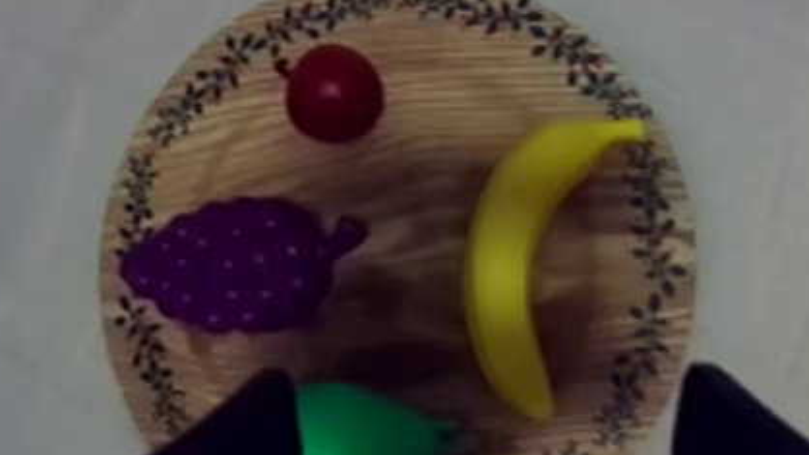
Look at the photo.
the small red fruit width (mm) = 45
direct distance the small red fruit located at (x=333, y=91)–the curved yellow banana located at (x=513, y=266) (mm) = 114
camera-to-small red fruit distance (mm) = 332
